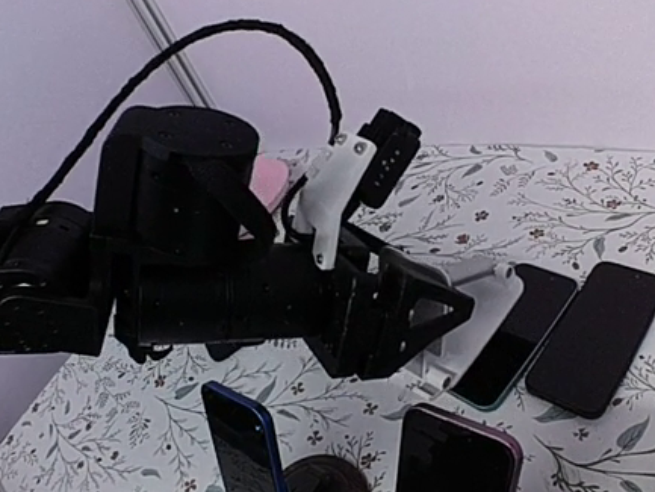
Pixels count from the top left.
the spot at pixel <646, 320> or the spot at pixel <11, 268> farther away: the spot at pixel <646, 320>
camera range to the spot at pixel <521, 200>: 21.4 inches
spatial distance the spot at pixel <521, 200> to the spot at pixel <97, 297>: 18.0 inches
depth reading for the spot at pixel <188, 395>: 21.0 inches
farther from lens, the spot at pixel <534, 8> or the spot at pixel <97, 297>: the spot at pixel <534, 8>
